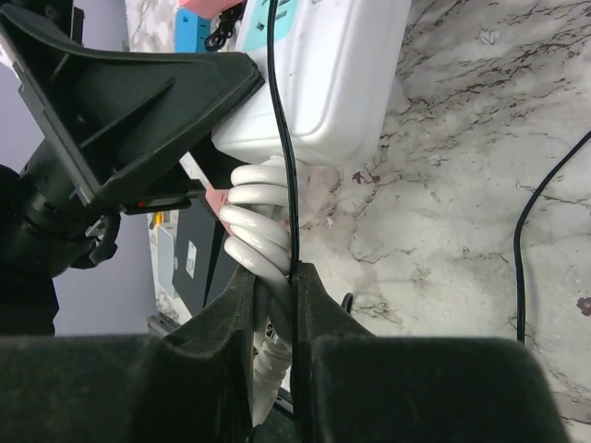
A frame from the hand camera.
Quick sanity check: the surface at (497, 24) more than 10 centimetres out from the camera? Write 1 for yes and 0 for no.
1
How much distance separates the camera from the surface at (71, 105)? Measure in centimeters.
15.9 centimetres
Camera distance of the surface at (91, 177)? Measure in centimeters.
14.8 centimetres
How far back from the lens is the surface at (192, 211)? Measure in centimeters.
44.0 centimetres
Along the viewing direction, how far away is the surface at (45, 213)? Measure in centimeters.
20.0 centimetres
